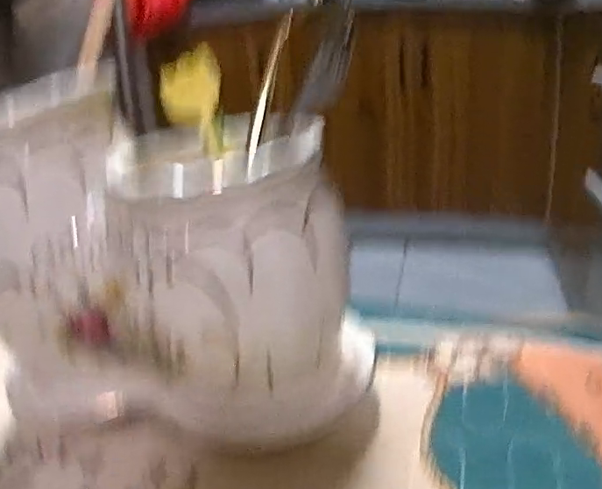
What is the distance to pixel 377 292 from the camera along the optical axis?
4.652ft

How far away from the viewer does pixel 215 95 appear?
0.225 meters

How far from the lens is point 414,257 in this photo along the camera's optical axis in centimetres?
159.2

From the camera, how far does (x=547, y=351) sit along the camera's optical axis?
9.82 inches

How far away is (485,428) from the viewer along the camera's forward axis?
20.7 cm

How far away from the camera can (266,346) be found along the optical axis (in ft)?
0.595

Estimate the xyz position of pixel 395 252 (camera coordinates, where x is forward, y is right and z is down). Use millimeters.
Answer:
(1631, 285, 22)

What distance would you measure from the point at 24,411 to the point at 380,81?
1.419 metres

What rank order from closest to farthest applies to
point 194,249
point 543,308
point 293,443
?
1. point 194,249
2. point 293,443
3. point 543,308

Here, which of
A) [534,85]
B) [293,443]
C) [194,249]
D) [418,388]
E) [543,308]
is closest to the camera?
[194,249]

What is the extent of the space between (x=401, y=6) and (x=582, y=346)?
4.440 feet

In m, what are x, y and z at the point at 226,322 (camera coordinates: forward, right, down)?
(0.174, -0.024, 0.025)

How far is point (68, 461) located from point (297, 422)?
0.113 metres

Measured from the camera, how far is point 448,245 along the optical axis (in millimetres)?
1637

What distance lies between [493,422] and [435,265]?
1.354 meters

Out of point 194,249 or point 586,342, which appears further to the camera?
point 586,342

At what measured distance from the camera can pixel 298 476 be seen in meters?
0.197

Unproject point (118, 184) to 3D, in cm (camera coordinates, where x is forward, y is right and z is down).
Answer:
(17.8, -6.2, -2.3)

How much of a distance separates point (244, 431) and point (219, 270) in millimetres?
67

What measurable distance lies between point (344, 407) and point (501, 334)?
0.368ft

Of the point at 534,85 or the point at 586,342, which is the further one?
the point at 534,85

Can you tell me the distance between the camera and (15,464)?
0.217 m
